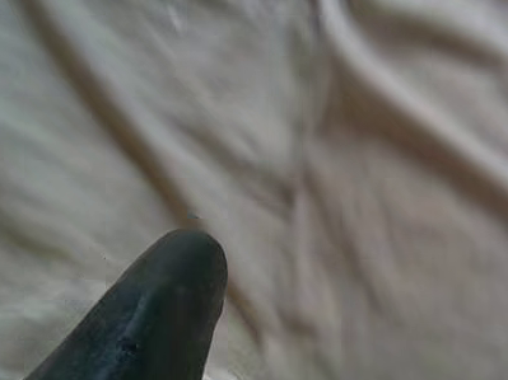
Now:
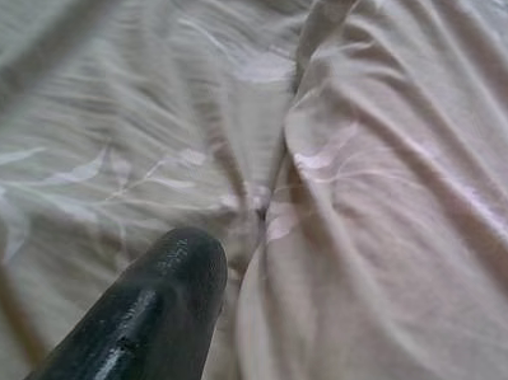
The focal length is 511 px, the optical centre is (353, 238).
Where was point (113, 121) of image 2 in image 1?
out of view
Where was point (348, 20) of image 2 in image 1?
out of view
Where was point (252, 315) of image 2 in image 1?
[334, 20]
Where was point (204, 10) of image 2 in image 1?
out of view
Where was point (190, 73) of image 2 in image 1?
out of view
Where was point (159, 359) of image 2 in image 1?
on the gripper
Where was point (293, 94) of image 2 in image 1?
out of view
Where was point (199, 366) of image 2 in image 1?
on the gripper
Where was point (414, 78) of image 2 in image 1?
out of view
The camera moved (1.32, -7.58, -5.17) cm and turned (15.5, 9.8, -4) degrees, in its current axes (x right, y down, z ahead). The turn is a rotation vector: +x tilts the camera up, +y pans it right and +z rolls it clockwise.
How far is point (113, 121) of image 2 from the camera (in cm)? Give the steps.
In image 1: out of view, so can't triangulate
Depth by eye ≈ 35.4 cm
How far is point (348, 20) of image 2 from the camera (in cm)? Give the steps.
In image 1: out of view, so can't triangulate
Depth by eye ≈ 41.4 cm
